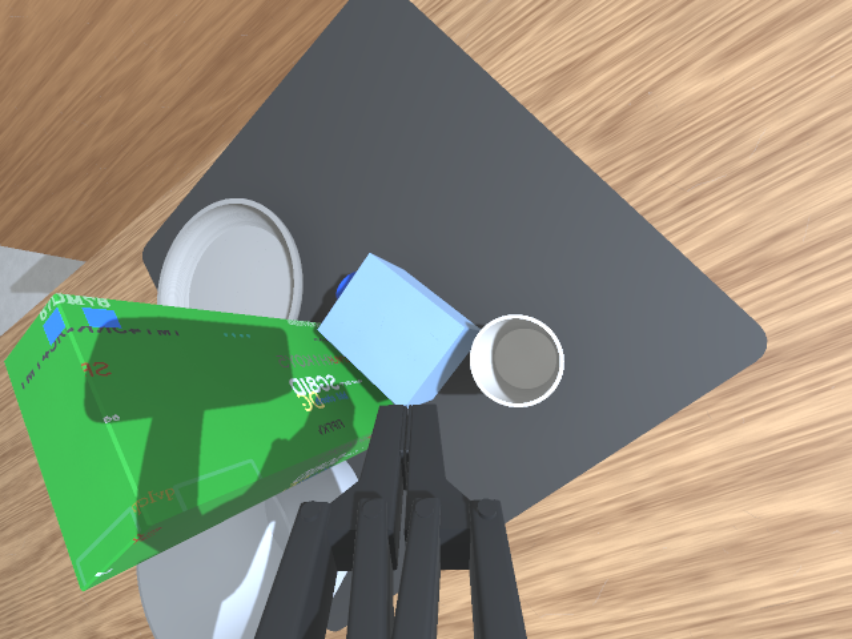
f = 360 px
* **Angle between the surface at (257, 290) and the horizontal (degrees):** 0
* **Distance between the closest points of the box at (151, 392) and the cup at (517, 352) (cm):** 7.6
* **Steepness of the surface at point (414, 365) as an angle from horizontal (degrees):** 0
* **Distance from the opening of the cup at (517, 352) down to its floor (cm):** 5.2
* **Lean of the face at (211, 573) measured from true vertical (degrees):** 9
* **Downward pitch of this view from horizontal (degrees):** 69
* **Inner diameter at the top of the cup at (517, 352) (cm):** 4.5
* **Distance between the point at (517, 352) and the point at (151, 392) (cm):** 19.7
